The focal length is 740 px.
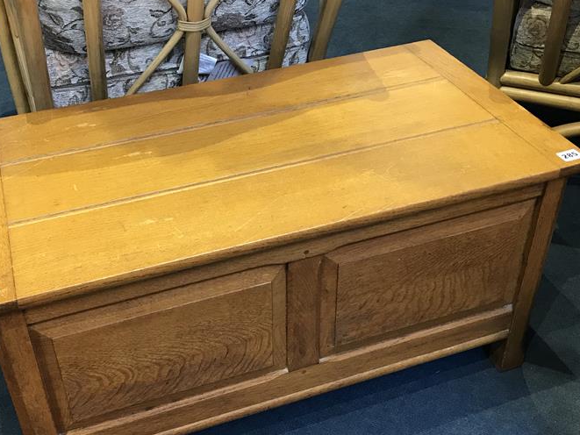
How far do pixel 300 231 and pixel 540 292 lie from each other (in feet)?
2.72

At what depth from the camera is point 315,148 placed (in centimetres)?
122

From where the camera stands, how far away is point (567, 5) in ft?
4.96

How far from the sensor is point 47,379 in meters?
1.06

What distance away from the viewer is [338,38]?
2.62m

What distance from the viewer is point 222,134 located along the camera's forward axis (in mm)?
1259

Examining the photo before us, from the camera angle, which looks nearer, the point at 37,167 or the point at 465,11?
the point at 37,167

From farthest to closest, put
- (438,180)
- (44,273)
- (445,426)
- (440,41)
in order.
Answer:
(440,41), (445,426), (438,180), (44,273)

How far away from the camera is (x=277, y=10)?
1.55m

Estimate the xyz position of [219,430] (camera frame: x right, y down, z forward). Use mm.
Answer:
(-130, 392, 1367)

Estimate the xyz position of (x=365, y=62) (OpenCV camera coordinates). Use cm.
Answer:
(15, -31, 148)

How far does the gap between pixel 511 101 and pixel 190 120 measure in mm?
578

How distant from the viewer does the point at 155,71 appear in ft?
4.96

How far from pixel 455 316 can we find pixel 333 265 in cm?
33

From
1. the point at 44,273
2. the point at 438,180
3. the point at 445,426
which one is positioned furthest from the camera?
the point at 445,426

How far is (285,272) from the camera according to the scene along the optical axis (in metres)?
1.13

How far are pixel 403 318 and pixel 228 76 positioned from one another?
657 mm

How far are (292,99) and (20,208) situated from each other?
530mm

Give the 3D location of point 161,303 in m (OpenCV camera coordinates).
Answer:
(-0.19, 0.13, 1.07)

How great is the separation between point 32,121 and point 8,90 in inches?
46.0

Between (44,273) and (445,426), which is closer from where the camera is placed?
(44,273)

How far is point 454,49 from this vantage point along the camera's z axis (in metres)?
2.54

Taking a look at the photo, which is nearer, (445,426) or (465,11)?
(445,426)
